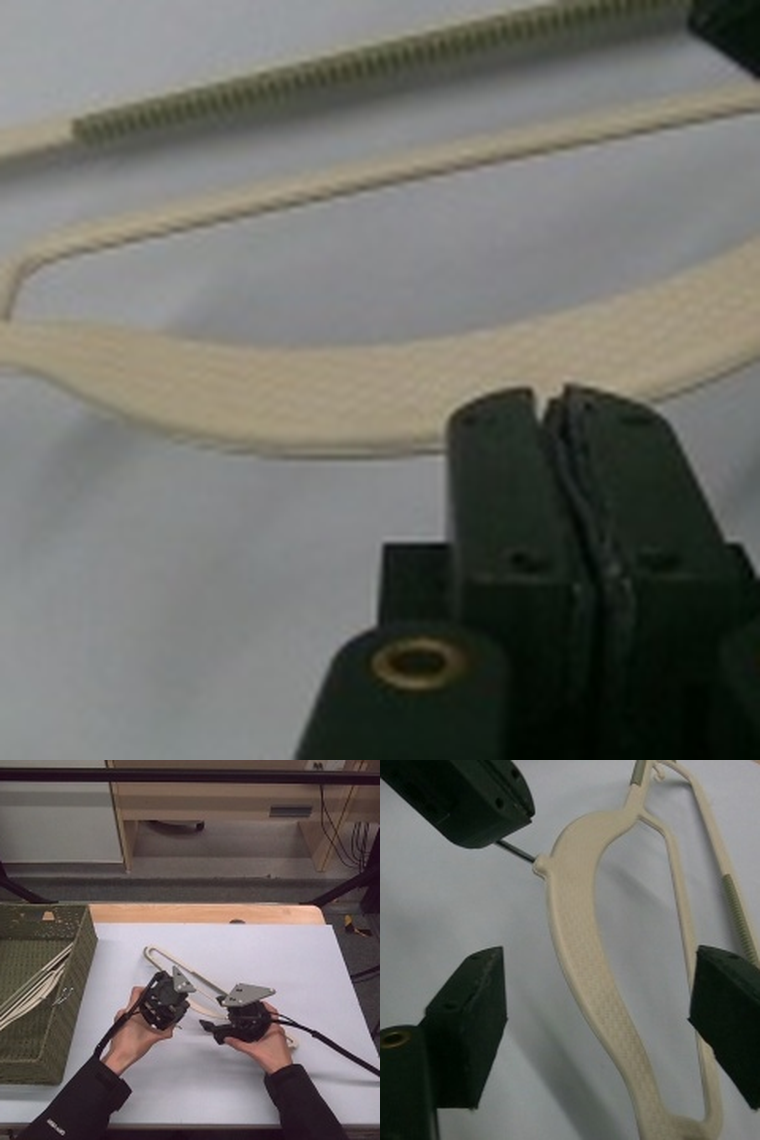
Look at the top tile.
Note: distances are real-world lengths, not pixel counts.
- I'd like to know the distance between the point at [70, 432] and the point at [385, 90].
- 0.092 metres
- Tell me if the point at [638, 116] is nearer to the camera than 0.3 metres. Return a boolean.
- true
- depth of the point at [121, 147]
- 0.237 metres
